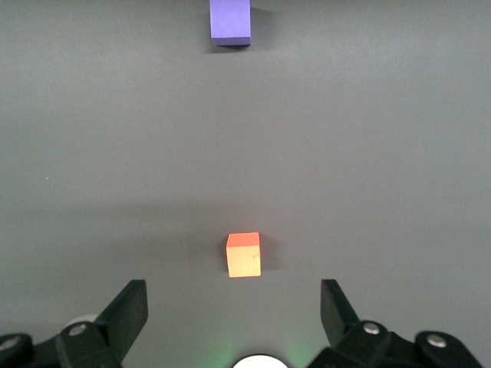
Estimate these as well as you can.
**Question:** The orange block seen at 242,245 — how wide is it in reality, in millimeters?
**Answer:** That'd be about 60 mm.

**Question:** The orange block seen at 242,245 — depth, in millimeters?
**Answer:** That's 559 mm.

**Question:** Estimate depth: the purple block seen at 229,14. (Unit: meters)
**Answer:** Its depth is about 0.452 m.

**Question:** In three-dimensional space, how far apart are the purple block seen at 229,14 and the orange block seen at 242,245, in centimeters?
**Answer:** ~39.1 cm

